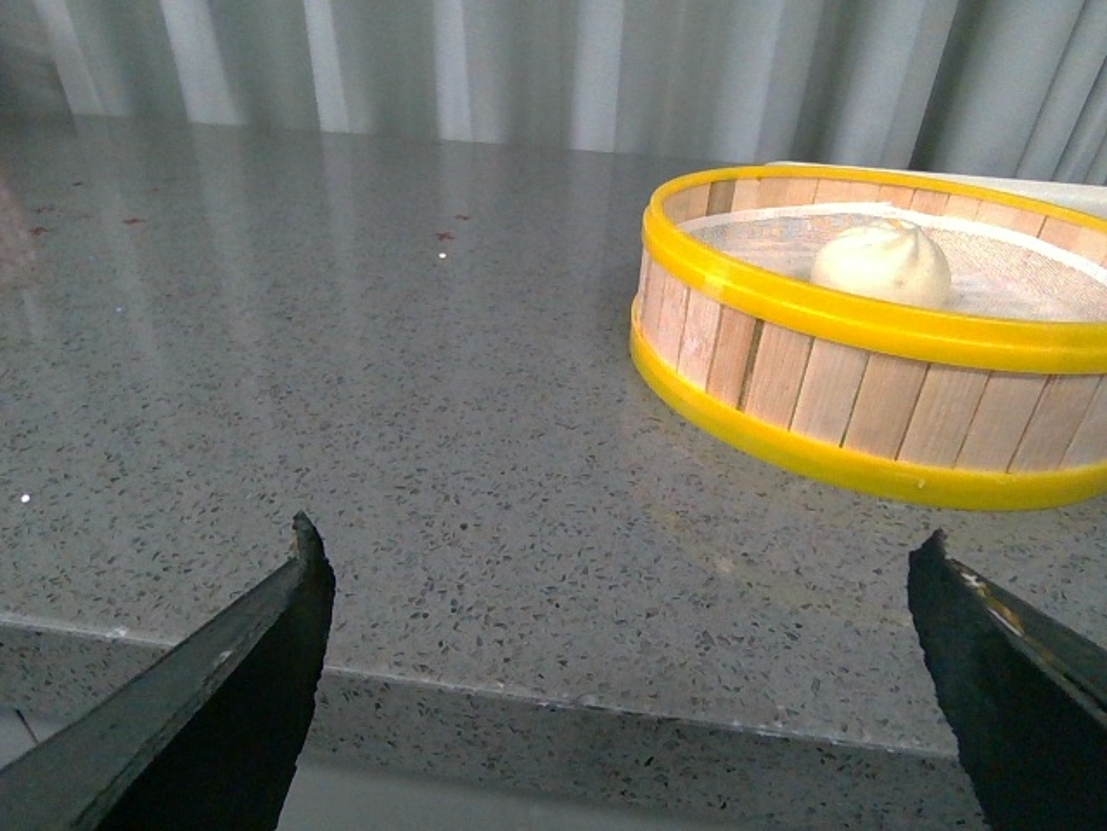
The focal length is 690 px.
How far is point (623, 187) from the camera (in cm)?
62.8
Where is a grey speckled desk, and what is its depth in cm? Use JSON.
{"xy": [348, 347], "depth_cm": 31.6}
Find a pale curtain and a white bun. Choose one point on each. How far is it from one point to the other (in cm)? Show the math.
Pale curtain: pixel (521, 71), depth: about 73.6 cm
White bun: pixel (883, 264), depth: about 28.4 cm
Offset in the image plane: about 35.6 cm
Depth offset = 73.6 - 28.4 = 45.2 cm
Total distance = sqrt(offset in the image plane^2 + depth offset^2) = sqrt(35.6^2 + 45.2^2) = 57.5 cm
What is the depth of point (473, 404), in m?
0.277
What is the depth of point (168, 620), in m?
0.179
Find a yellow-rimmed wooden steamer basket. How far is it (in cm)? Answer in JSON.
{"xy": [831, 383], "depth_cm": 22.7}
